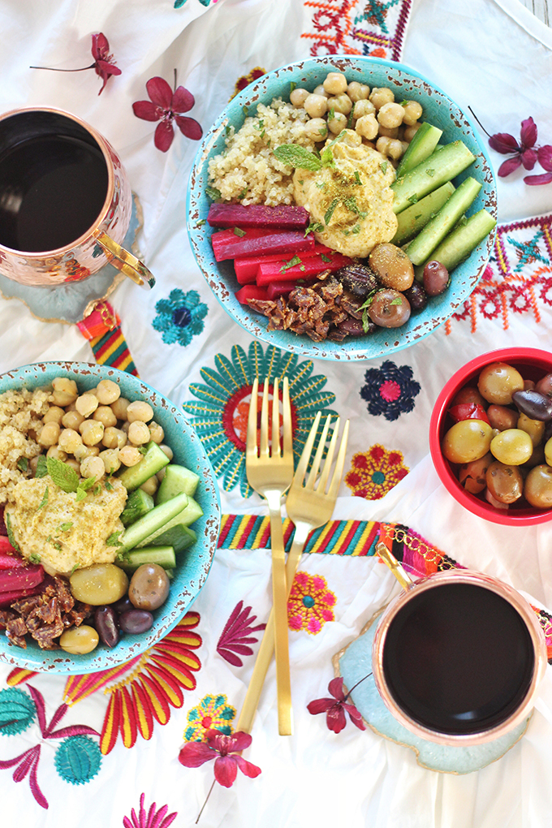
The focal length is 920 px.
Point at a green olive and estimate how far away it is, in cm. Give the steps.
Position in the image: (99, 584)
Edge pixels: (71, 586), (127, 581)
Size in pixels = √((127 - 71)² + (586 - 581)²) = 56 px
Actual size ≈ 3.0 cm
Distance from the camera = focal length × actual size / size in pixels = 920 × 3.0 / 56 = 49.3 cm
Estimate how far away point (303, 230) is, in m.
0.500
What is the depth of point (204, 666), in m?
0.529
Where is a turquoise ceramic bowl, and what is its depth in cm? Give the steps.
Position in the image: (433, 115)
Edge pixels: (308, 356), (373, 58)
Size in pixels = √((373 - 308)² + (356 - 58)²) = 305 px
Actual size ≈ 16.7 cm
Distance from the camera = focal length × actual size / size in pixels = 920 × 16.7 / 305 = 50.4 cm
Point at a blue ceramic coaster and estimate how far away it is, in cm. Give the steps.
Position in the image: (398, 733)
Edge pixels: (336, 660), (483, 766)
Size in pixels = √((483 - 336)² + (766 - 660)²) = 181 px
Actual size ≈ 10.3 cm
Distance from the camera = focal length × actual size / size in pixels = 920 × 10.3 / 181 = 52.4 cm
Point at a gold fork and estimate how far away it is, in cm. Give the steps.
Position in the image: (273, 491)
Edge pixels: (265, 379), (286, 735)
Size in pixels = √((286 - 265)² + (735 - 379)²) = 357 px
Actual size ≈ 20.5 cm
Distance from the camera = focal length × actual size / size in pixels = 920 × 20.5 / 357 = 52.8 cm
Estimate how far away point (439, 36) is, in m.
0.537
